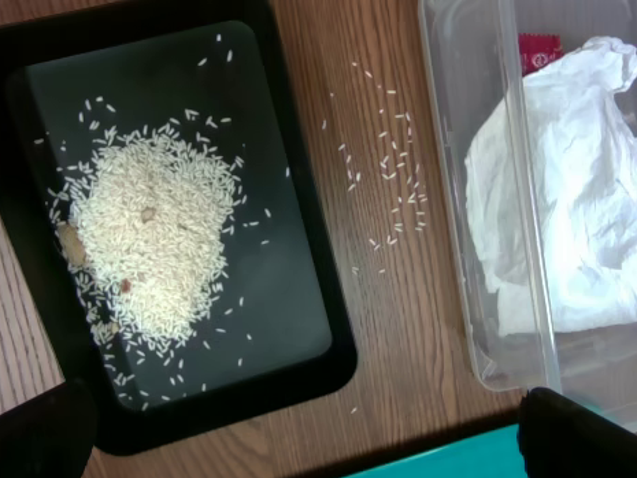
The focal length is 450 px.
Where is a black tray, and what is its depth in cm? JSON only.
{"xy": [118, 52], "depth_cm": 28.8}
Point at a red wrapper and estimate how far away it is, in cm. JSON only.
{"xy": [541, 49], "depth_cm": 28.8}
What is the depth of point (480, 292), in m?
0.350
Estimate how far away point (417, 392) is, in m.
0.363
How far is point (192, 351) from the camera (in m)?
0.327
